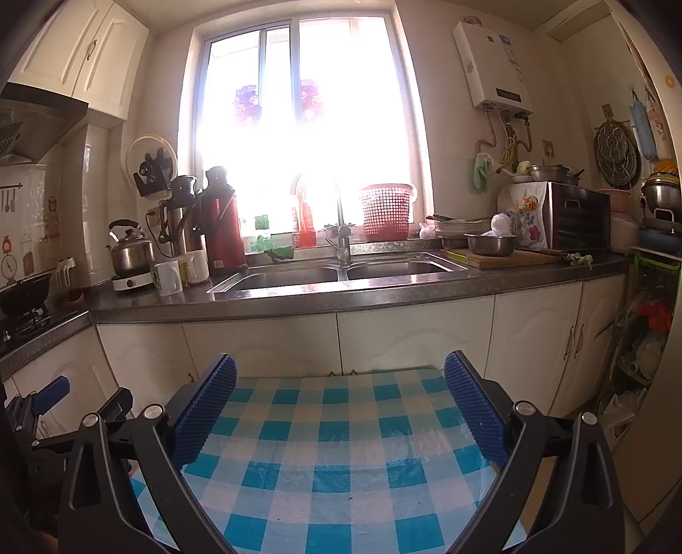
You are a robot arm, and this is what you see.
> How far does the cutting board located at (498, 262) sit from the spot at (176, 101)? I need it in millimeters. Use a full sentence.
Going straight from the spot at (176, 101) to the cutting board located at (498, 262) covers 1540 mm.
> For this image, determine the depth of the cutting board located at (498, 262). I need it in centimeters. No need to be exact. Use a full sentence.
Seen from the camera, the cutting board located at (498, 262) lies at a depth of 64 cm.
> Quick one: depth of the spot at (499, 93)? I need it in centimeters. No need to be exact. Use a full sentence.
The z-distance from the camera to the spot at (499, 93) is 81 cm.
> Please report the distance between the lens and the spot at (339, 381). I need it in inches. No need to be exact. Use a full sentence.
The spot at (339, 381) lies at roughly 23 in from the camera.
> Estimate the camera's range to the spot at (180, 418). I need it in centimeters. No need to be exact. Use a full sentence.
Looking through the camera, the spot at (180, 418) is about 7 cm away.
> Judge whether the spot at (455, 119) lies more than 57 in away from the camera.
No
